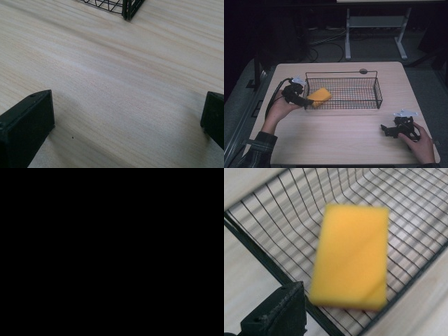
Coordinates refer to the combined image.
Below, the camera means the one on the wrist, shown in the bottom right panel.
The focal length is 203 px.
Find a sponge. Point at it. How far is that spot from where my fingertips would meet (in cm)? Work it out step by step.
Where the fingertips would meet: pixel (381, 292), depth ≈ 11.4 cm
Sponge: pixel (350, 255), depth ≈ 19.4 cm
Forward = object depth − fingertip depth = 19.4 − 11.4 = 8.0 cm
Right of the fingertips ≈ -2.3 cm
Down from the fingertips ≈ -3.0 cm
Distance = √(forward² + right² + down²) = √(8.0² + (-2.3)² + (-3.0)²) = 8.8 cm
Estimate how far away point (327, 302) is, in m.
0.183
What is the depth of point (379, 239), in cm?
20.0
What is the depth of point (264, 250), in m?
0.232
